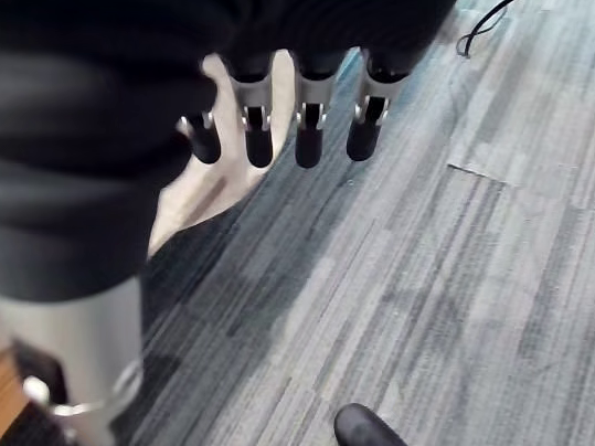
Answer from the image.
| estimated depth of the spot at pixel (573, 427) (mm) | 409 |
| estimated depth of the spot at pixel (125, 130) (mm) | 54 |
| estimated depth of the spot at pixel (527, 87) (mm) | 646 |
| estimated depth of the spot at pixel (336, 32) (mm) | 75 |
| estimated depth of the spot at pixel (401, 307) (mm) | 512 |
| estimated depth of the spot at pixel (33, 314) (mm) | 64 |
